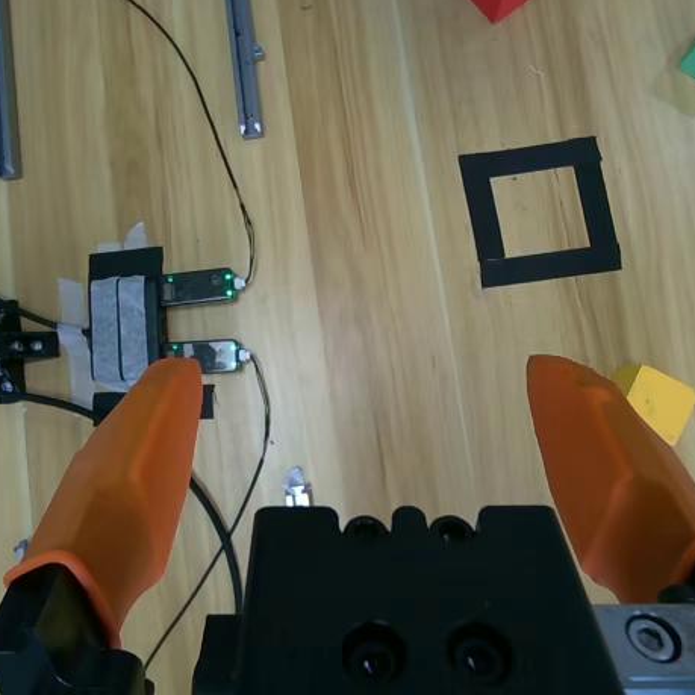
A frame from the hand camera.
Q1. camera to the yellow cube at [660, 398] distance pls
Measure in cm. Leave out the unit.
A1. 37.8

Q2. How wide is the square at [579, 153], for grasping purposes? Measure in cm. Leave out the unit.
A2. 10.1

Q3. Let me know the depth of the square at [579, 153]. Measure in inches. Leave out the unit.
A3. 17.3

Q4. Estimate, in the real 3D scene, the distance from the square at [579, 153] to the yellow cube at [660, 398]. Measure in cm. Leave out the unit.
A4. 18.9

